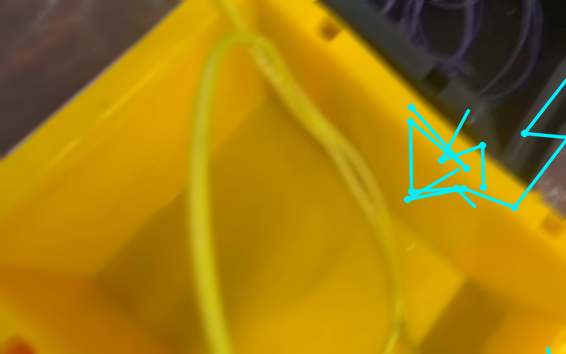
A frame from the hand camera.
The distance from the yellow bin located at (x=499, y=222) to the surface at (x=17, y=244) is 13.7 cm.
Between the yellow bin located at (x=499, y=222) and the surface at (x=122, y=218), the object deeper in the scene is the surface at (x=122, y=218).
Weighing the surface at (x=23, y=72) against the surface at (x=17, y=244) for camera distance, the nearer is the surface at (x=17, y=244).
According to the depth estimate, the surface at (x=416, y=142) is 13.5 cm from the camera.
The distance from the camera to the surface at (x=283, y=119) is 21.2 cm.
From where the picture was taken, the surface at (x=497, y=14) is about 22.3 cm away.
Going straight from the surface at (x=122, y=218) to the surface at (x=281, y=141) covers 7.0 cm.
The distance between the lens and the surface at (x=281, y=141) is 21.0 cm.
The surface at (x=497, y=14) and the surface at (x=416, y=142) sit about 13.4 cm from each other.
